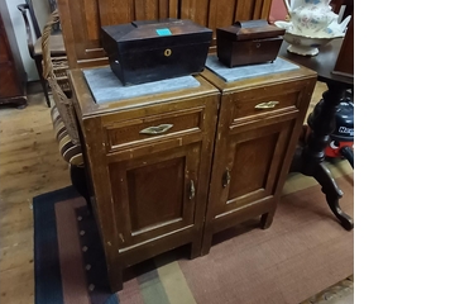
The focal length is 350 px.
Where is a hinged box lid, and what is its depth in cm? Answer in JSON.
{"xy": [157, 33], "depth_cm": 97.4}
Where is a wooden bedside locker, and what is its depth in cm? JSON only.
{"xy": [254, 145], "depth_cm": 119.5}
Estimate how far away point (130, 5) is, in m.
1.089
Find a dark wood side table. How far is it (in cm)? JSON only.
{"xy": [324, 126], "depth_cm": 158.5}
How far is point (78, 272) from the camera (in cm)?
133.2
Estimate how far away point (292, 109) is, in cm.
115.2
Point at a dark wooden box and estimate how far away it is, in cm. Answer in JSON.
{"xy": [156, 50], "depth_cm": 97.3}
